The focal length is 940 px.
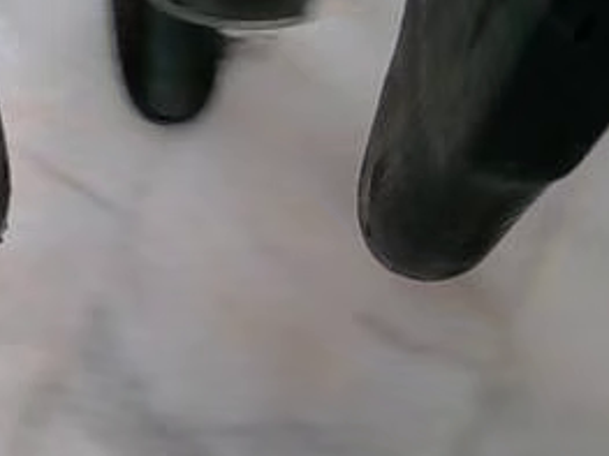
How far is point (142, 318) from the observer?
24.31 inches

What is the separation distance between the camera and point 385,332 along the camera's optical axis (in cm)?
65.8

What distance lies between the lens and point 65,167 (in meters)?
0.61

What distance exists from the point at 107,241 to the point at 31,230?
0.05 metres

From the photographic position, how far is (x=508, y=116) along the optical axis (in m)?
0.07

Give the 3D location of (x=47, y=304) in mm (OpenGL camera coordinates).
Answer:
(-172, -51, -612)

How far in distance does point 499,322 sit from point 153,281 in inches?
10.48

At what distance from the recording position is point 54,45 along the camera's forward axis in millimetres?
605

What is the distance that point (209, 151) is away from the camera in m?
0.61

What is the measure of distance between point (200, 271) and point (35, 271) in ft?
0.36

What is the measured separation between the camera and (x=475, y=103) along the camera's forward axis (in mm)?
71

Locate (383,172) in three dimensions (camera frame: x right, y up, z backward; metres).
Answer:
(0.008, 0.005, -0.096)

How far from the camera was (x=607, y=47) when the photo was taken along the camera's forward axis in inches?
2.59

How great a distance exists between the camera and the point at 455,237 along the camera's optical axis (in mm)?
93

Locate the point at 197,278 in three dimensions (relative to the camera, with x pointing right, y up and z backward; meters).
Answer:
(-0.071, -0.034, -0.621)

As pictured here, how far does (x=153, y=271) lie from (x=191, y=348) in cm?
5.7
